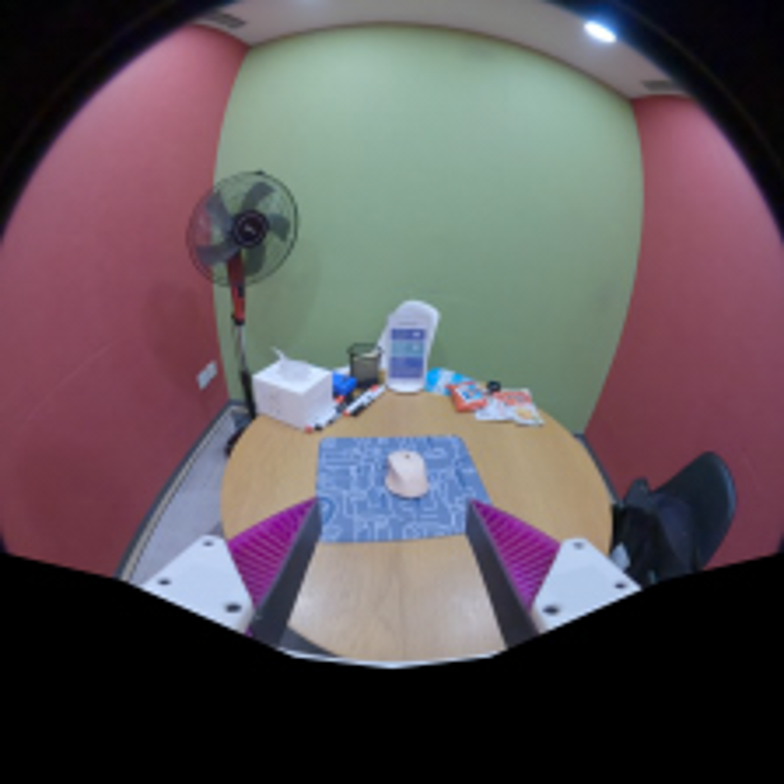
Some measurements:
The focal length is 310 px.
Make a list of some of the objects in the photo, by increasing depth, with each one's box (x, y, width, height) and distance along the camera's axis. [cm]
1. beige computer mouse: [385, 452, 42, 45]; 49.9 cm
2. blue mouse pad: [315, 438, 175, 104]; 53.2 cm
3. white tissue box: [252, 364, 84, 63]; 60.3 cm
4. marker pen: [343, 385, 42, 31]; 75.2 cm
5. white tabletop device: [382, 301, 56, 91]; 75.6 cm
6. red snack packet: [448, 382, 38, 31]; 76.9 cm
7. black mesh pen holder: [350, 343, 32, 45]; 77.4 cm
8. black standing fan: [186, 172, 112, 248]; 85.7 cm
9. blue packet: [424, 368, 48, 28]; 88.3 cm

